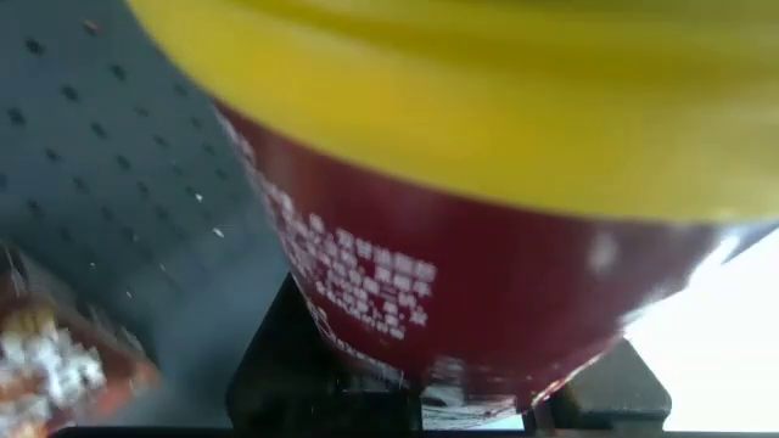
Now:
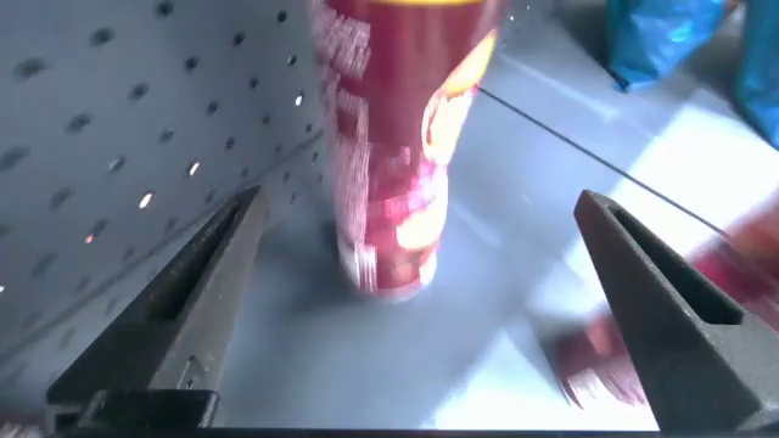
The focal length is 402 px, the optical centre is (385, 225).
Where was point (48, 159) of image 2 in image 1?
[174, 143]
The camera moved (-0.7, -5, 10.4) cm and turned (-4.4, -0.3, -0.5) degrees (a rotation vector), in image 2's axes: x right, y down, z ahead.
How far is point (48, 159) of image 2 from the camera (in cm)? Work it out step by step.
In image 1: (174, 143)
Lens distortion: small
With the camera's turn undone = (174, 143) rotated by (4.4, 0.3, 0.5) degrees = (174, 109)
Shift in x = 174 - 48 = 126 px
Pixels from centre = 174 - 385 = -211 px
Depth = (focal length * move right - pixels from centre * move ahead) / shift = (402 * (-0.7) - (-211) * 10.4) / 126 = (-281.4 - (-2194.4)) / 126 = 1913 / 126 = 15.2 cm
